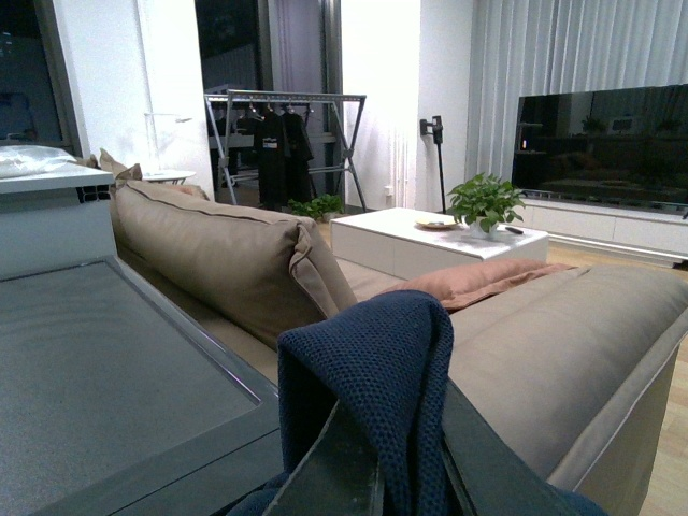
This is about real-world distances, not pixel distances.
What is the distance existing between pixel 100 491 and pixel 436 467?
0.701 ft

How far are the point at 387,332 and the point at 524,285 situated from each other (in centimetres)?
95.9

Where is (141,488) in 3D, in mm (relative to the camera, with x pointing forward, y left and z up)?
(209, 100, -110)

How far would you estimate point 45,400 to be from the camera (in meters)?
0.292

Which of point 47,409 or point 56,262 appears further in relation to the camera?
point 56,262

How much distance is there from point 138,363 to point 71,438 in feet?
0.283

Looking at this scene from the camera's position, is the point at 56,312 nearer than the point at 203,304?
Yes

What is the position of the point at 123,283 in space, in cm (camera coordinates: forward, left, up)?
(52.8, 27.3, -2.4)

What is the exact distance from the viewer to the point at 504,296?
889 millimetres

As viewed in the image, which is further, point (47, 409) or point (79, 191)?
point (79, 191)

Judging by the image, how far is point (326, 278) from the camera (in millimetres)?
664

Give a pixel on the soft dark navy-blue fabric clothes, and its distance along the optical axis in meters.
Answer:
[370,366], 0.069 meters

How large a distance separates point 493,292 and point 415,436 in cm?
97.0

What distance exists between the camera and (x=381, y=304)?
85 mm

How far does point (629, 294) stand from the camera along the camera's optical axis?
2.742 ft

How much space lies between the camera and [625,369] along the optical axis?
2.220ft

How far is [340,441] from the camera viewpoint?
0.203ft

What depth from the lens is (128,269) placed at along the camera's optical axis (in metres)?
0.570
